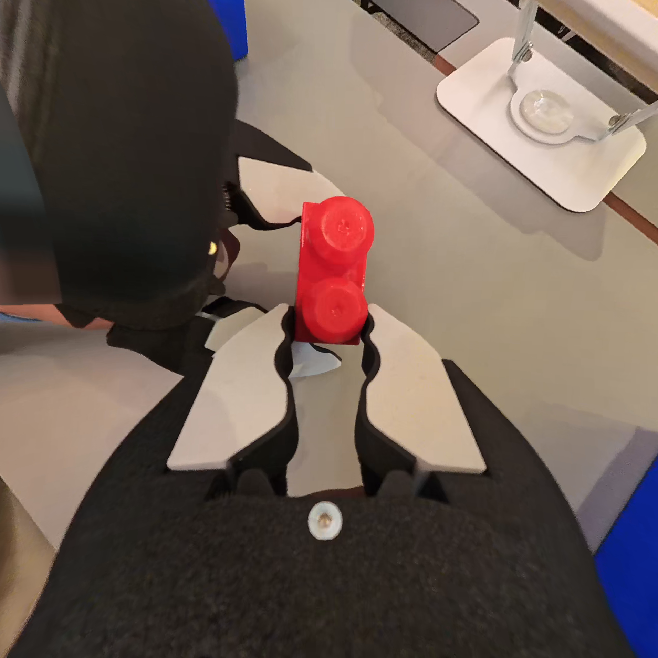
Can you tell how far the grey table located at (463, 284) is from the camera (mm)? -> That's 273 millimetres.
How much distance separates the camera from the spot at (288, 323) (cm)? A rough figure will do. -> I'd say 12 centimetres.
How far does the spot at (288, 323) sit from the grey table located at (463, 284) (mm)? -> It comes to 217 millimetres.
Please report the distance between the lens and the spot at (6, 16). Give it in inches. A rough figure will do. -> 1 inch from the camera.
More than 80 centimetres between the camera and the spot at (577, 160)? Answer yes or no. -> No.
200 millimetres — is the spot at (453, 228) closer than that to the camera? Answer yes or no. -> No.
